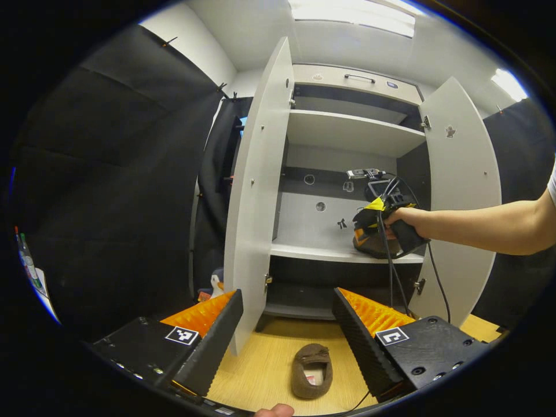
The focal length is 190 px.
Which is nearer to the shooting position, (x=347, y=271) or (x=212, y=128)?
(x=347, y=271)

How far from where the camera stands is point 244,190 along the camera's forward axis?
23.9 centimetres

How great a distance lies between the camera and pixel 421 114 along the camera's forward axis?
1.463 ft

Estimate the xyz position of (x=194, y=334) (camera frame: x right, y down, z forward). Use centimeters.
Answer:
(-4.3, 7.0, 6.4)

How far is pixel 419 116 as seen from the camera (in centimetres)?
46.8

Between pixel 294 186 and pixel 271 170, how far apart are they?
360 mm

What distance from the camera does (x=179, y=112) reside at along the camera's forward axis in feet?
2.886

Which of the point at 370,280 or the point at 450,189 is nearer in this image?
the point at 450,189

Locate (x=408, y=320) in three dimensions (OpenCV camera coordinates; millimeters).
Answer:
(74, 75, 68)

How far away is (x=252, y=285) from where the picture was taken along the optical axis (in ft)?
1.054

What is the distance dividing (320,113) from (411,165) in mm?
424

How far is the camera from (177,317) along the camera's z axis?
0.265 ft

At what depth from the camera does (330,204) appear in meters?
0.738

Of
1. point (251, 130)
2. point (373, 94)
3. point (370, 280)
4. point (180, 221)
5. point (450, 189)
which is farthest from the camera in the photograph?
point (180, 221)

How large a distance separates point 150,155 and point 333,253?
3.183 ft

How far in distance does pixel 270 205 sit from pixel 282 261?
397mm

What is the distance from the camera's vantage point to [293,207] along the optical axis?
0.748 metres

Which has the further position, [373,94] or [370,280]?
[370,280]

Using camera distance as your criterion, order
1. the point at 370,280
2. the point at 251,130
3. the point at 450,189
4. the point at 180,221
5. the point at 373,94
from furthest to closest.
the point at 180,221
the point at 370,280
the point at 373,94
the point at 450,189
the point at 251,130

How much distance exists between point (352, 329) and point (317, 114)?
610mm

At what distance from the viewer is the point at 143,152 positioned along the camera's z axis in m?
0.703

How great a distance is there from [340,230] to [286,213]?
0.792ft

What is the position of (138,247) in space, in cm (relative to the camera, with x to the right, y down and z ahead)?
(-70.0, 21.4, 71.2)
